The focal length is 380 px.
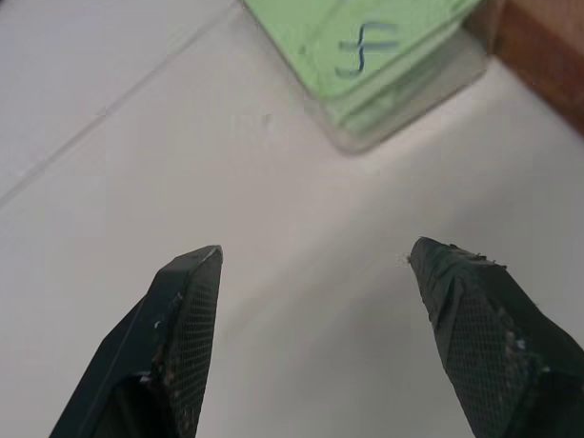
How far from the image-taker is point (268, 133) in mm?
239

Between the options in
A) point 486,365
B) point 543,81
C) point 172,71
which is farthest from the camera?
point 172,71

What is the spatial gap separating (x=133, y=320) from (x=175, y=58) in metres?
0.28

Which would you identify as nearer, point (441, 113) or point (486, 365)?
point (486, 365)

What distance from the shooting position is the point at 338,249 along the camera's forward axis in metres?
0.19

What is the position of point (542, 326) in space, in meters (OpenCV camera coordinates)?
(0.042, 0.018, 0.062)

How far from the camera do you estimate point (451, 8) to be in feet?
0.55

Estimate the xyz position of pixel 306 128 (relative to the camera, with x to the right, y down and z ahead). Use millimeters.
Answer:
(9, -57, 233)

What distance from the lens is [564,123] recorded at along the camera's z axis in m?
0.18

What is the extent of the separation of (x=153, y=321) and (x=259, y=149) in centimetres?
18.4

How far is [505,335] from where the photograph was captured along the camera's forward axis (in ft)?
0.20

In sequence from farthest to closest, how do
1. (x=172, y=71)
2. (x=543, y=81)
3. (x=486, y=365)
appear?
(x=172, y=71)
(x=543, y=81)
(x=486, y=365)

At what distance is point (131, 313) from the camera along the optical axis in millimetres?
67

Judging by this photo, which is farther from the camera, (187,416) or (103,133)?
(103,133)

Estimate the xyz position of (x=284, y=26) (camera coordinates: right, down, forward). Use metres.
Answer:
(-0.004, -0.109, 0.209)

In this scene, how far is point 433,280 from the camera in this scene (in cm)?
9.0

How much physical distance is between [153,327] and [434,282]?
0.06 metres

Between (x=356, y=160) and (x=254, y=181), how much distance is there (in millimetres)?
63

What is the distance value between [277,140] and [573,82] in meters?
0.16

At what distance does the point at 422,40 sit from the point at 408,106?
0.123ft

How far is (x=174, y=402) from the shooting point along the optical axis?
62 millimetres

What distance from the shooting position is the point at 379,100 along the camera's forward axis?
0.20 metres

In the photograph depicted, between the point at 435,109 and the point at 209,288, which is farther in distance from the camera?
the point at 435,109
